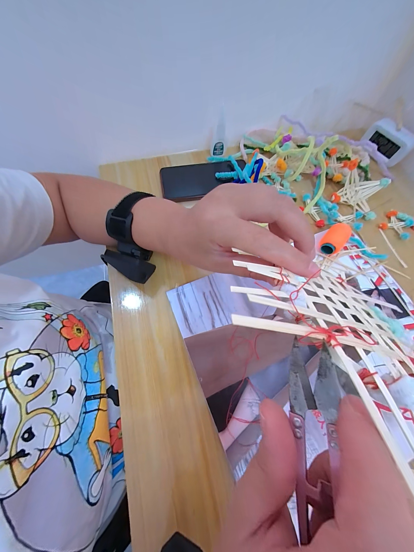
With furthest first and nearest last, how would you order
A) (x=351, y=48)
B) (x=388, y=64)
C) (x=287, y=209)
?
(x=388, y=64)
(x=351, y=48)
(x=287, y=209)

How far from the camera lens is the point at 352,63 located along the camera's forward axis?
12.86 inches

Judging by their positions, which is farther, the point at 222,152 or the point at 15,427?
the point at 222,152

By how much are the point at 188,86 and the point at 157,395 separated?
13.66 inches

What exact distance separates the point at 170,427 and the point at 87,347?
0.435 ft

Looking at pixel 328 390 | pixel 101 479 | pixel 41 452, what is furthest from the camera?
pixel 101 479

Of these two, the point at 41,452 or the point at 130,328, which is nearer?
the point at 41,452

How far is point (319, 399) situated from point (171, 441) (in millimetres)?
205

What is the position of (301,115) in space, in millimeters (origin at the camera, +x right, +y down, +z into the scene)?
(202, -345, 408)

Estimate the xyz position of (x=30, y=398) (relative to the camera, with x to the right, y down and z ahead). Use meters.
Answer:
(-0.137, 0.095, 0.147)

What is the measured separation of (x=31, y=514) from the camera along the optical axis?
0.425ft

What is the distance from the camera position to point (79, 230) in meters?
0.267

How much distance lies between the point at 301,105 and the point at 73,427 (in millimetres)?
608

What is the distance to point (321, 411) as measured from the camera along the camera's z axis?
87 millimetres

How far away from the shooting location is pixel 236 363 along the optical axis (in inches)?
9.56

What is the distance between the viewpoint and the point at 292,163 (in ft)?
1.268

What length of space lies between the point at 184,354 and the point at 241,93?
0.395 m

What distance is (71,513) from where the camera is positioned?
148 mm

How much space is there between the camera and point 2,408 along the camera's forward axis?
0.431ft

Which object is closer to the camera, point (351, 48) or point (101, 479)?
point (101, 479)

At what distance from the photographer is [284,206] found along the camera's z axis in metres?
0.125

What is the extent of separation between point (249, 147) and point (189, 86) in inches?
8.91

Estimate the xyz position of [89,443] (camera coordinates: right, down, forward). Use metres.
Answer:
(-0.111, 0.159, 0.180)
